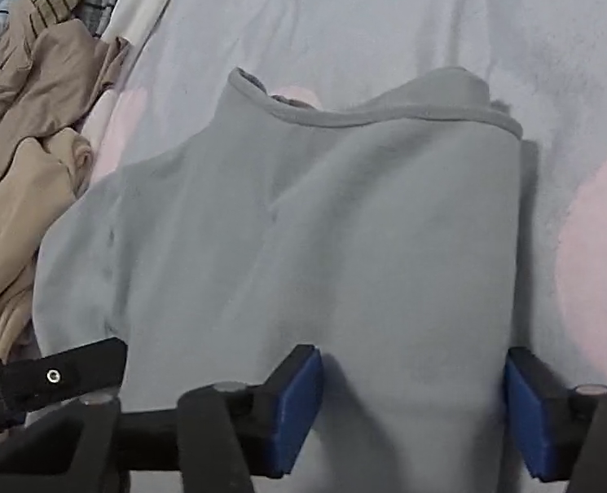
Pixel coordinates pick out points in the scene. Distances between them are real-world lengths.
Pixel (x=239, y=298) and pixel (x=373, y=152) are 5.8 cm apart.
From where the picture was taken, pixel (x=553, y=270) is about 14.5 cm away.
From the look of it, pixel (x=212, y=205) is 20.3 cm from the camera.
